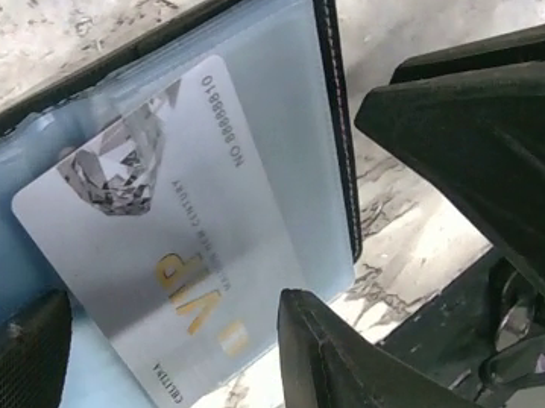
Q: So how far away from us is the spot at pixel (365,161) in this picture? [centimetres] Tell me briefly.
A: The estimated depth of the spot at pixel (365,161) from the camera is 21.2 centimetres.
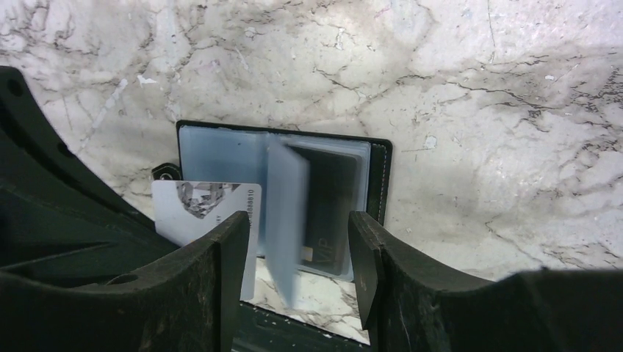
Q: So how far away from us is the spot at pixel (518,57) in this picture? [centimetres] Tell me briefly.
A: The estimated depth of the spot at pixel (518,57) from the camera is 15.7 centimetres.
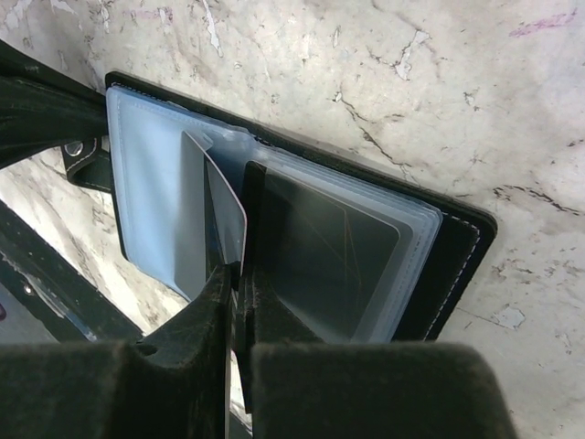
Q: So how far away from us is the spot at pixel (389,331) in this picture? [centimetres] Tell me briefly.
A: The estimated depth of the spot at pixel (389,331) from the camera is 13.5 centimetres.
